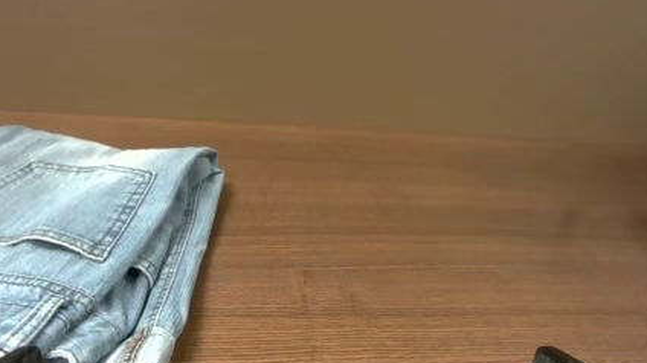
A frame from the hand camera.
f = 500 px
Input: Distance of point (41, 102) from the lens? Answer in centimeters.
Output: 55.9
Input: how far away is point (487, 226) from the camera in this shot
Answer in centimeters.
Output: 47.9
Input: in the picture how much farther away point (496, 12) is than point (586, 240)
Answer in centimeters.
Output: 11.0
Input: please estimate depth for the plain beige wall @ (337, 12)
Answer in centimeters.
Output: 56.6
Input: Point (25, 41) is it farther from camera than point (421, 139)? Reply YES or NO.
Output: NO.
